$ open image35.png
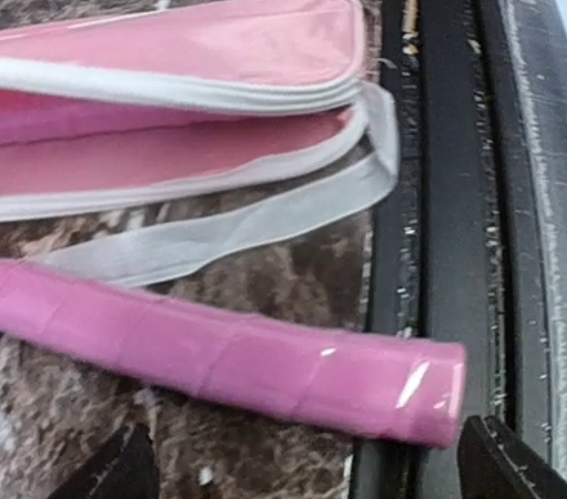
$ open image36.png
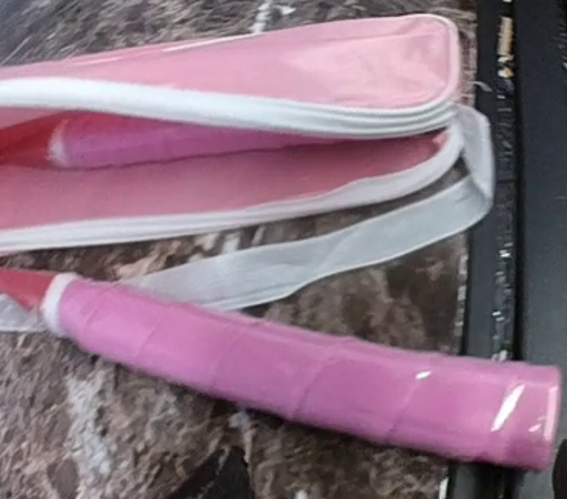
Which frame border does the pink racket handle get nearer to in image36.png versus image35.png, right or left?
right
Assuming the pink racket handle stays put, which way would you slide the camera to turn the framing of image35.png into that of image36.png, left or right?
left
